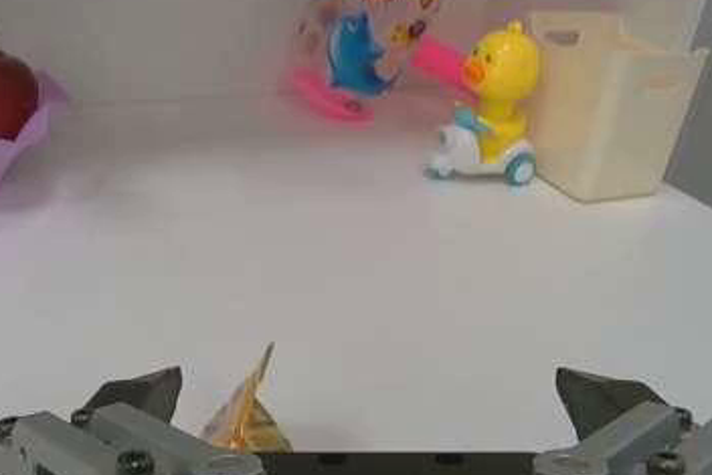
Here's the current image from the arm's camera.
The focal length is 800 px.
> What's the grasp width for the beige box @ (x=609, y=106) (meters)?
Around 0.116 meters.
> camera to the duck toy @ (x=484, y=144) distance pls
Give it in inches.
Around 24.3 inches.
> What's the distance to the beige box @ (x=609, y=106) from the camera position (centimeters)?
Around 57.9 centimeters.
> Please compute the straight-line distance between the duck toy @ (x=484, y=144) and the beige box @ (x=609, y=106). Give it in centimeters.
Around 9.7 centimeters.
